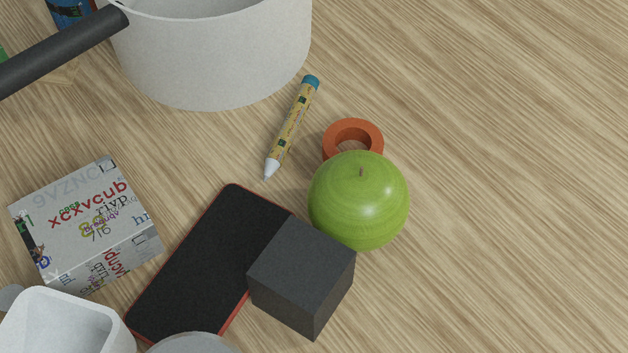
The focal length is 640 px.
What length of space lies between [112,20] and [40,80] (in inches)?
6.00

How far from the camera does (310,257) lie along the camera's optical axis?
17.92 inches

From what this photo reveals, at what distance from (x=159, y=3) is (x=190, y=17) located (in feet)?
0.132

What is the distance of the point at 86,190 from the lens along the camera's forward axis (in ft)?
1.628

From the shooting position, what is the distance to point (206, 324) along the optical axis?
18.82 inches

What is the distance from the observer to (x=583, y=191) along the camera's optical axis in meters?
0.552

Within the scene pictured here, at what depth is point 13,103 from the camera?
1.977ft

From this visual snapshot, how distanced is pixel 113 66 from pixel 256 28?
0.591 ft

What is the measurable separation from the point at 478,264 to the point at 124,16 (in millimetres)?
344

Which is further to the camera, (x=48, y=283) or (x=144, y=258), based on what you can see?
(x=144, y=258)

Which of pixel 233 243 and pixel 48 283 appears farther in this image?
pixel 233 243

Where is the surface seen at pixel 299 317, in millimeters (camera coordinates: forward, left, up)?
(453, 10, -100)

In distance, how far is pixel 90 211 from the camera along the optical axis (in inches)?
19.14

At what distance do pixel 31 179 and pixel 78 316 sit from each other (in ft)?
0.496

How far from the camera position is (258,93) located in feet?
1.954

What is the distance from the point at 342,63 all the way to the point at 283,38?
88mm

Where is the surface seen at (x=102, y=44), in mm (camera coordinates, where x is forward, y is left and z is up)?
(644, 211, 132)

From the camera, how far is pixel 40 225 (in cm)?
47.9

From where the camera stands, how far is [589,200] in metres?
0.548

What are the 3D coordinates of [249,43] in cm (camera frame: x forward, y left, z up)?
(53.7, 5.3, 11.1)
